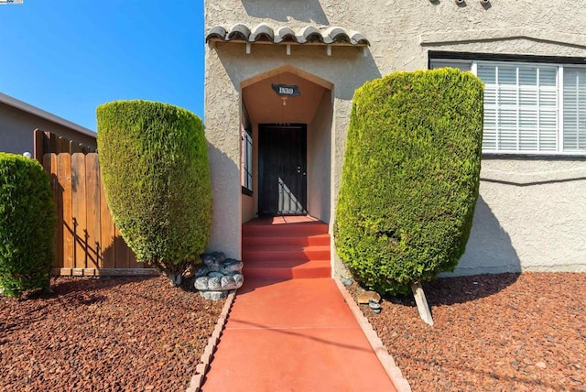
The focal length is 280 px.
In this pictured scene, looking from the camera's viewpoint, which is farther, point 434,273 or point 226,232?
point 226,232

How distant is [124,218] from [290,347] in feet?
8.74

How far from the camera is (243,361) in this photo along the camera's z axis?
2.72 meters

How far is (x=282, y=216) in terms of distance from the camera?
26.0 feet

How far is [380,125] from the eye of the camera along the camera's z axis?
137 inches

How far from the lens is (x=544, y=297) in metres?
3.94

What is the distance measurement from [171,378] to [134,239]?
1.97m

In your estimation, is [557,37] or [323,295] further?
[557,37]

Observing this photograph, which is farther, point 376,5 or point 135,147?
point 376,5

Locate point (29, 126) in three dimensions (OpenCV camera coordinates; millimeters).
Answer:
(-7642, -2007, 8055)

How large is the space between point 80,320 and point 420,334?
13.0ft

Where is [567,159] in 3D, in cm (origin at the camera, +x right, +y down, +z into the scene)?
(485, -64, 491)

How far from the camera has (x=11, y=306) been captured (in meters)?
3.58

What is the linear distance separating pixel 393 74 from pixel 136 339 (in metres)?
4.24

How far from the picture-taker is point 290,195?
8.39 metres

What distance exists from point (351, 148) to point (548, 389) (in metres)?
3.05

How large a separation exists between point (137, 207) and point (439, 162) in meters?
3.82

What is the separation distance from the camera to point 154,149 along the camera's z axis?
3562 millimetres

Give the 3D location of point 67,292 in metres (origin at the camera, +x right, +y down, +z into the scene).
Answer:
(-3.23, 1.38, 3.97)

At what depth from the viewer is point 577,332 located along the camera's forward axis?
314 cm

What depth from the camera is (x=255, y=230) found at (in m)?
5.44

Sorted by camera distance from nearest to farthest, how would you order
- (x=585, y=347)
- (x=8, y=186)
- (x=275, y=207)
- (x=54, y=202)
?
(x=585, y=347), (x=8, y=186), (x=54, y=202), (x=275, y=207)

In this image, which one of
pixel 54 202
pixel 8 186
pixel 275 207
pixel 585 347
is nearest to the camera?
pixel 585 347
